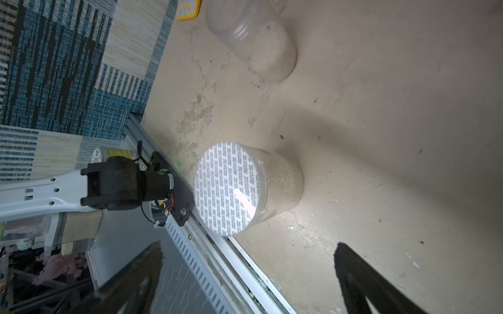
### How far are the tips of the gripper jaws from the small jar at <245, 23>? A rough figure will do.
8 in

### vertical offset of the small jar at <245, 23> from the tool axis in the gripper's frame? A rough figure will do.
5 in up

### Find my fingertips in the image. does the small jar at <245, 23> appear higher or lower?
higher

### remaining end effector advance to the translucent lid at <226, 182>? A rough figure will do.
3 in

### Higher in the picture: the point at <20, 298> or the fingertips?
the fingertips

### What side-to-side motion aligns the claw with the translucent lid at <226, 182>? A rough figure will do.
1 in left

